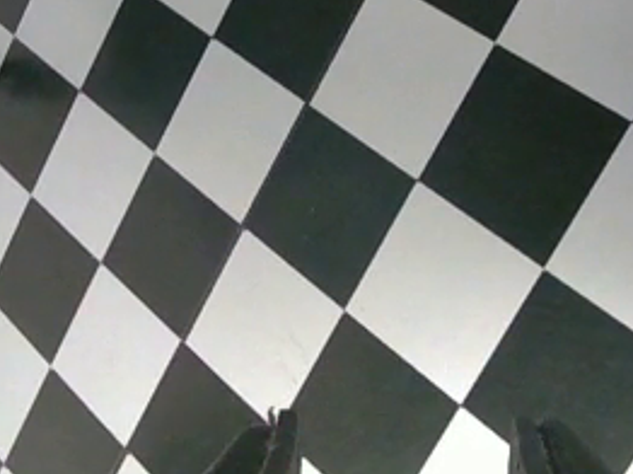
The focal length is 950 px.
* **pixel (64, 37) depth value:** 24.7 cm
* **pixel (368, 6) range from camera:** 19.5 cm
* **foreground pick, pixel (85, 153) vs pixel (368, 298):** pixel (368, 298)
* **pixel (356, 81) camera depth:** 19.7 cm
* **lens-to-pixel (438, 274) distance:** 18.6 cm
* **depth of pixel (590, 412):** 17.0 cm
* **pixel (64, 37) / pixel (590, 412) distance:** 16.1 cm
